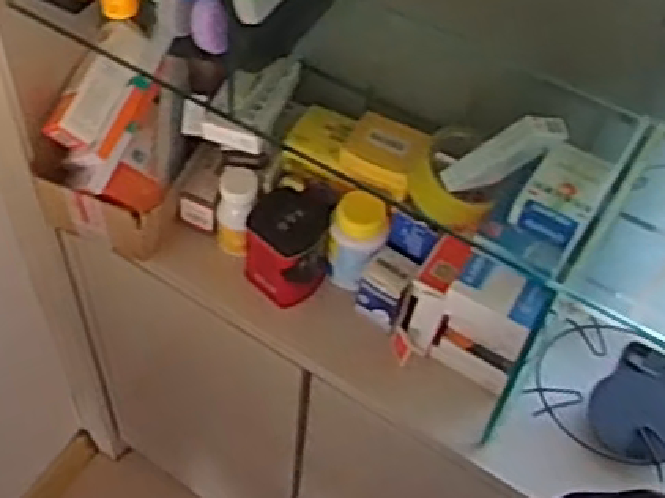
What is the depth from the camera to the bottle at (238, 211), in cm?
96.0
